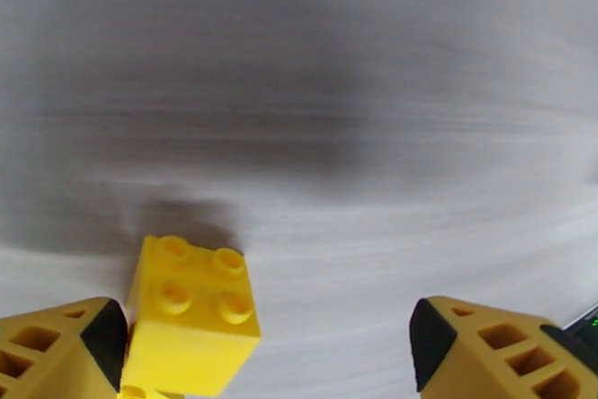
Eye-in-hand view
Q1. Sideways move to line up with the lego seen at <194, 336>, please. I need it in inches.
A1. 0.7 in to the left.

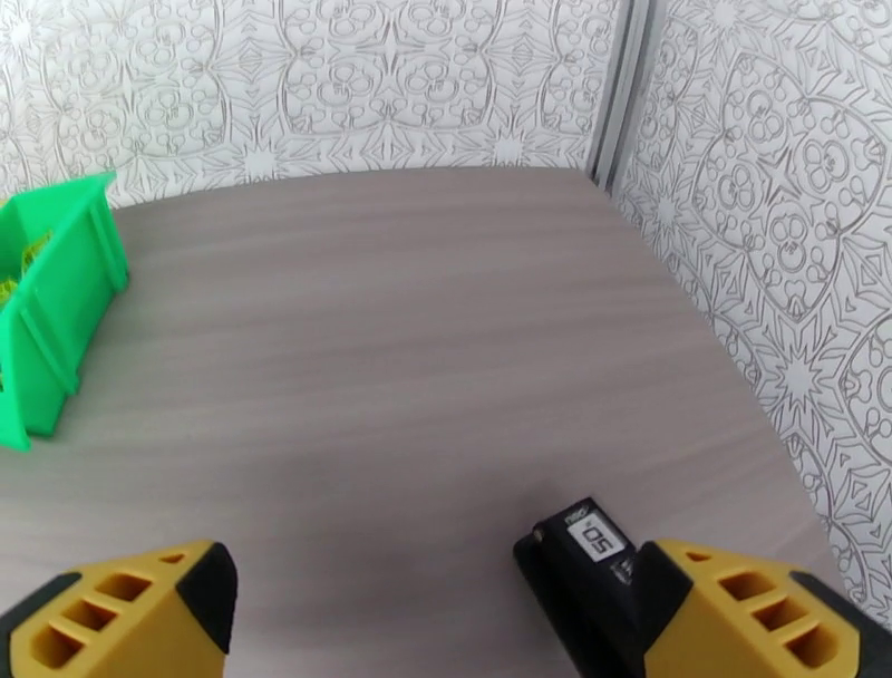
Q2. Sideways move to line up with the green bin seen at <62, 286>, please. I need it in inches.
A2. 8.3 in to the left.

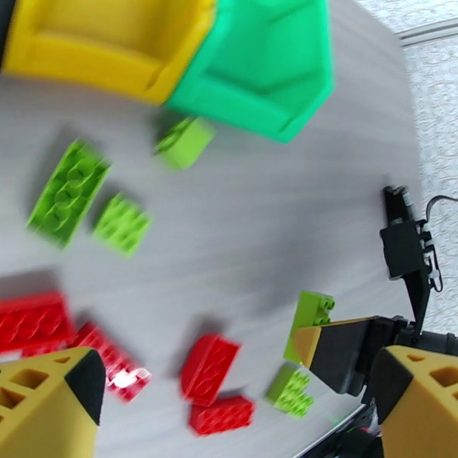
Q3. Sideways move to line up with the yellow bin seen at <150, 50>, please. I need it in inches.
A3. 2.5 in to the left.

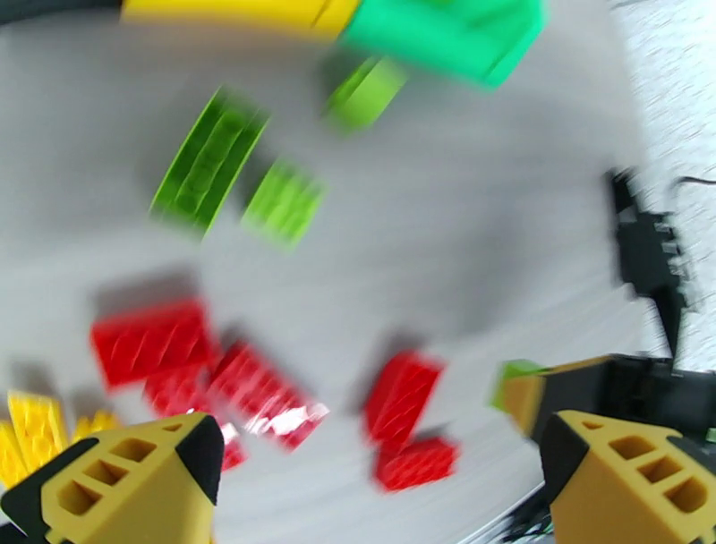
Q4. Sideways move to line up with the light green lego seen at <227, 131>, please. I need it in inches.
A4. 2.7 in to the left.

